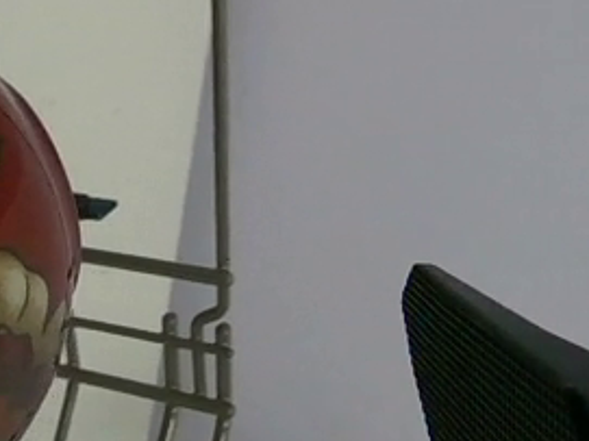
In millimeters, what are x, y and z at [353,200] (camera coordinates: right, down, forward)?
(45, -16, 690)

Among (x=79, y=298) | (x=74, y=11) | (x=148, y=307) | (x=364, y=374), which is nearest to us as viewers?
(x=74, y=11)

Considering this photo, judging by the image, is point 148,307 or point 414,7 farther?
point 414,7

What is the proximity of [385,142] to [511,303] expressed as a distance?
0.155 m

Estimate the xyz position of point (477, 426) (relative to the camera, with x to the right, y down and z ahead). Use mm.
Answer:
(23, 26, 115)

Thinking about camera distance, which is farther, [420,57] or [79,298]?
[420,57]

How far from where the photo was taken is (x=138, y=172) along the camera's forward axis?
577 mm

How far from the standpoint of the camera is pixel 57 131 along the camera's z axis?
18.18 inches

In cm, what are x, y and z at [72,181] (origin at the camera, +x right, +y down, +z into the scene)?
(-13.0, -2.3, 48.6)

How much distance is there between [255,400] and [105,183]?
0.819 feet

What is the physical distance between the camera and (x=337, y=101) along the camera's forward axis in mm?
701

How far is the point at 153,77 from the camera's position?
582mm

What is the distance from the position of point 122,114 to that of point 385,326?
0.271 m

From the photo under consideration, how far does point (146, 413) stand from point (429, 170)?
0.945 ft

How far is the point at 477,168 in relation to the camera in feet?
2.214

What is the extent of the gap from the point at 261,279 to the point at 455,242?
0.506 feet

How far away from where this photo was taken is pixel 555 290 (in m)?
0.656

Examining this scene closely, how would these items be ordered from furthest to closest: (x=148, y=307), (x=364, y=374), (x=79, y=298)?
(x=364, y=374)
(x=148, y=307)
(x=79, y=298)

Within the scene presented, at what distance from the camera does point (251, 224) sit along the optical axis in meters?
0.705

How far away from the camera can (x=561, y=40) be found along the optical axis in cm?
67.1

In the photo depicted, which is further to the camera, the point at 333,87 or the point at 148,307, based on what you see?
the point at 333,87

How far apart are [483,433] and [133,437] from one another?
55.2 centimetres

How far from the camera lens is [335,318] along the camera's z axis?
68.5 centimetres
